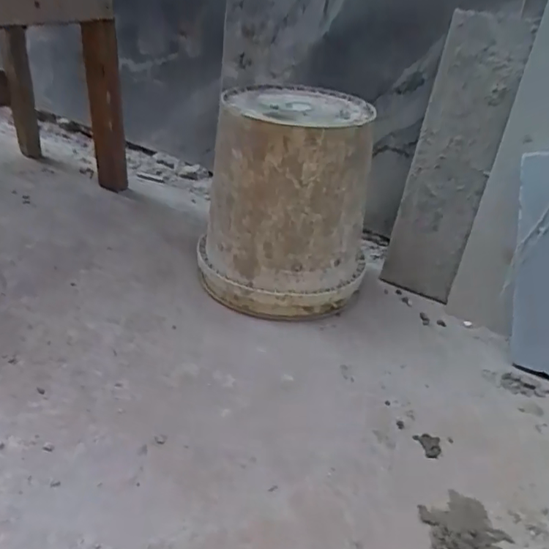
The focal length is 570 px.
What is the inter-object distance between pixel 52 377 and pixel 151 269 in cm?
33.9

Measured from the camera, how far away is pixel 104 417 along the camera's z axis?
764mm

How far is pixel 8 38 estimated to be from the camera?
144.2 centimetres

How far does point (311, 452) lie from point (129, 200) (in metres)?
0.864

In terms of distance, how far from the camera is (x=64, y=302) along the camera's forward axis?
97.5cm

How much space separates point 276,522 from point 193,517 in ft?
0.309

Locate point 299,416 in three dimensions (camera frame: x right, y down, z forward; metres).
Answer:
(0.035, 0.196, 0.788)

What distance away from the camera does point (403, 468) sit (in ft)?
2.415

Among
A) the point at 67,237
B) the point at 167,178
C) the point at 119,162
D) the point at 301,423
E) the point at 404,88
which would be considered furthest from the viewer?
the point at 167,178

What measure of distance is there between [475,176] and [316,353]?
0.420m

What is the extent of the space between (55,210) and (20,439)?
71.1 centimetres

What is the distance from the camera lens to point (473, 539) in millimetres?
647

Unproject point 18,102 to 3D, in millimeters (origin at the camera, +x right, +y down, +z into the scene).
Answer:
(-693, -465, 1542)

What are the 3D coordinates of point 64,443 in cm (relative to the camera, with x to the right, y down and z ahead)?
(-26.5, 21.4, 72.0)

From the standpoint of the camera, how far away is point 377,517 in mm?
668

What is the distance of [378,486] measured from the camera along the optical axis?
70.7 centimetres

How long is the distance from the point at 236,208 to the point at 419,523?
0.540 m

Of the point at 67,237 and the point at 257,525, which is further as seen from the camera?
the point at 67,237

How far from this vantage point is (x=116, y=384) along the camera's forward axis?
2.686ft

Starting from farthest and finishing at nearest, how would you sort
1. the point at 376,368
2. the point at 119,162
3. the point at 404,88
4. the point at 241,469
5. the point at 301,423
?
1. the point at 119,162
2. the point at 404,88
3. the point at 376,368
4. the point at 301,423
5. the point at 241,469

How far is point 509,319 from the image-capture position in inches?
37.66

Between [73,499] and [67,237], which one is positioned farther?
[67,237]

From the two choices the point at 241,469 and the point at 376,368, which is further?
the point at 376,368
